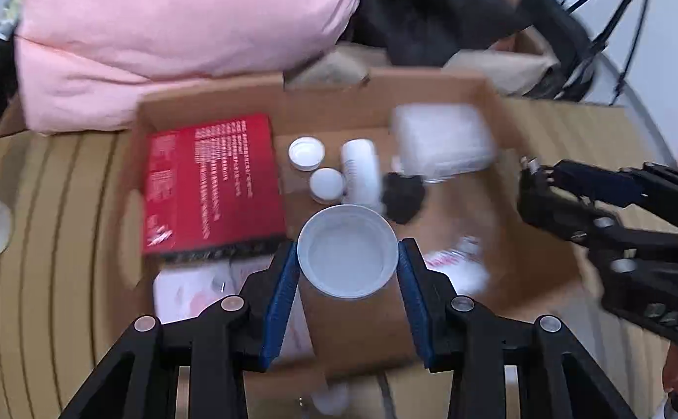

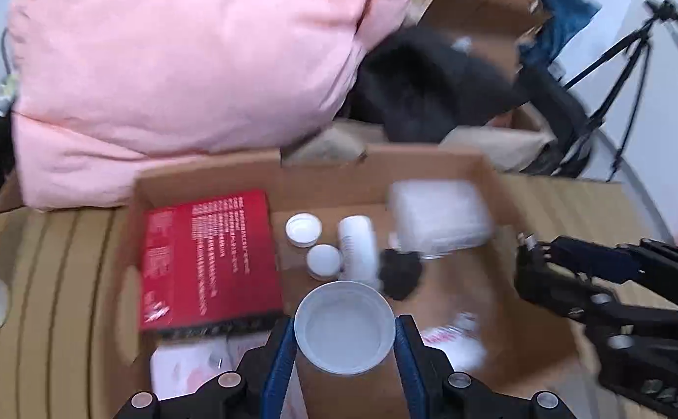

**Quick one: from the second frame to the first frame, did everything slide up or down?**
Up

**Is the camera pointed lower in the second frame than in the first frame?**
No

